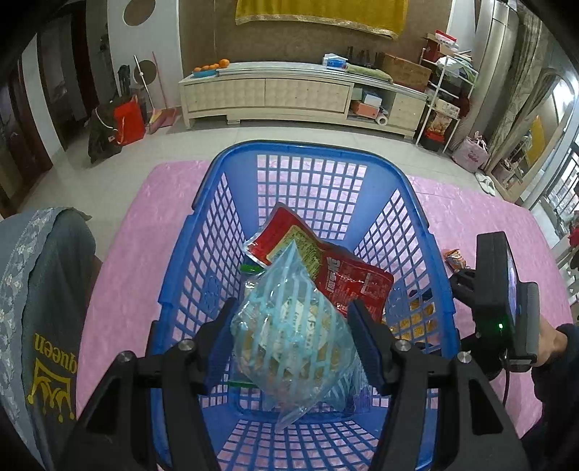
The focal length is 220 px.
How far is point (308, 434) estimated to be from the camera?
5.40 inches

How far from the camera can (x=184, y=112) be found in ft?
3.92

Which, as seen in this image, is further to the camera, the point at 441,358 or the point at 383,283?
the point at 383,283

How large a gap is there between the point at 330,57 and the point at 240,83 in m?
0.61

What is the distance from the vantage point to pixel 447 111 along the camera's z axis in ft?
3.63

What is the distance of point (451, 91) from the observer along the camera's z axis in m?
0.99

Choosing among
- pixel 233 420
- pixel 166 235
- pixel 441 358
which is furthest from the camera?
pixel 166 235

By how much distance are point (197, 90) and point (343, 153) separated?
142.5 centimetres

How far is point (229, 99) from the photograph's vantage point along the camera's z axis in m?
1.18

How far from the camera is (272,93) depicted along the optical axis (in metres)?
1.17

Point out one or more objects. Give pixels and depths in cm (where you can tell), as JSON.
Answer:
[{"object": "blue mesh basket", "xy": [290, 147]}, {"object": "red snack packet", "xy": [347, 279], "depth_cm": 22.0}, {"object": "long low cabinet", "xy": [290, 94], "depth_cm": 118.4}, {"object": "pink tablecloth", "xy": [145, 236], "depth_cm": 28.1}]

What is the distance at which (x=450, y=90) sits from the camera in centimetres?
98.5

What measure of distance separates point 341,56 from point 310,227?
165.5 cm

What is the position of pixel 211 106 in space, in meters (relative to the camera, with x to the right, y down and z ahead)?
(-0.540, -0.914, 1.202)

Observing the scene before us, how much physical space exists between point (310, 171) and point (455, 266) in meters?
0.26

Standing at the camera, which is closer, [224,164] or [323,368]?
[323,368]

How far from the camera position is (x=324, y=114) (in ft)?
4.28

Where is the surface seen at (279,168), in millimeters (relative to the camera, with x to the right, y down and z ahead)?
(-14, -76, 214)
